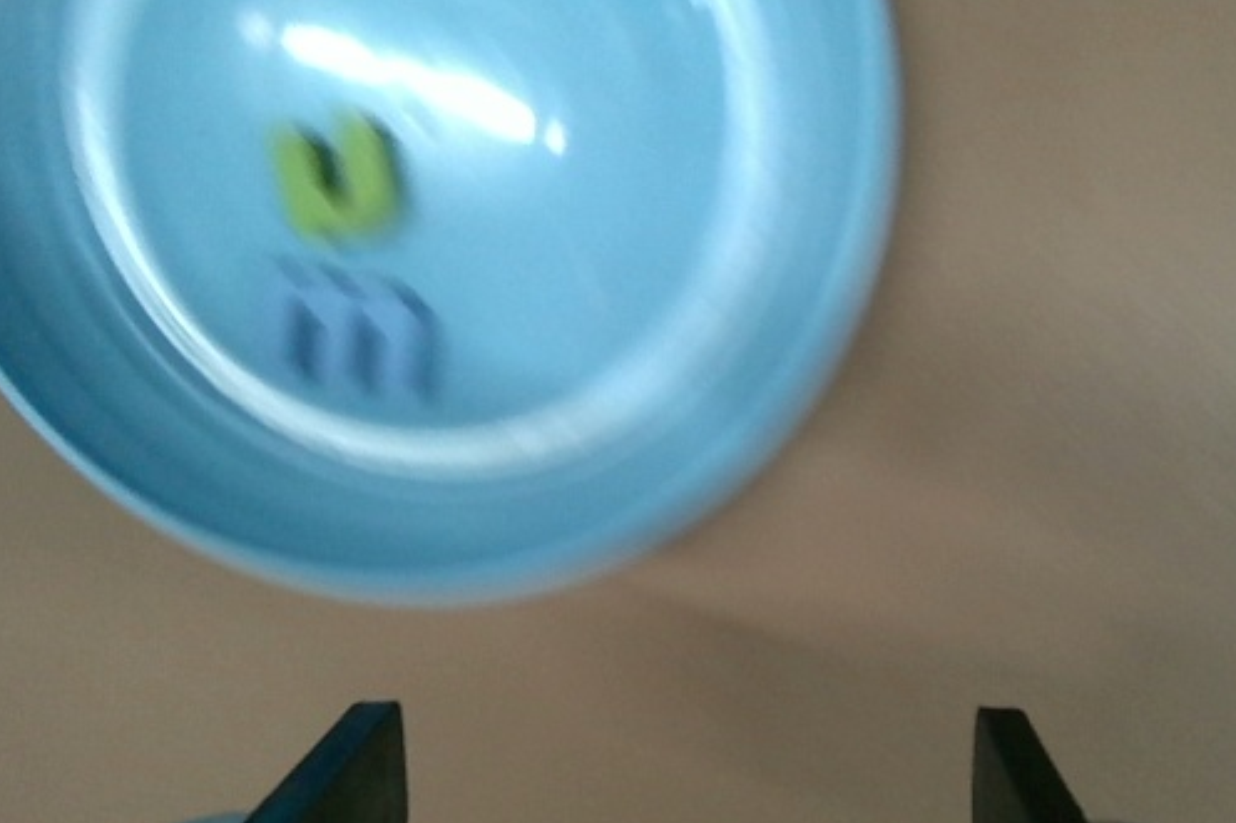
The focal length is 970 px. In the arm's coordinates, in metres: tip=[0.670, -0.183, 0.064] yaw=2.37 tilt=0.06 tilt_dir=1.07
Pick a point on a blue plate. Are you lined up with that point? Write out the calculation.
Blue plate: pixel (424, 142)
Spot straight below the gripper: (701, 610)
Gap right in the image ≈ -0.057 m
Gap up in the image ≈ 0.110 m
Image right, in the arm's axes = (cos(yaw), sin(yaw)) = (cos(2.37), sin(2.37)) = (-0.717, 0.697)
Image up, in the arm's axes = (-sin(yaw), cos(yaw)) = (-0.697, -0.717)
Move = gap right × image right + gap up × image up = -0.057 × (-0.717, 0.697) + 0.110 × (-0.697, -0.717) = (-0.036, -0.119) m
Target = tip + move = (0.670, -0.183) + (-0.036, -0.119) = (0.634, -0.302) m
Distance to move = √((-0.036)² + (-0.119)²) = 0.124 m
Lined up (within 0.02 m)? 0.124 ≥ 0.02, so no
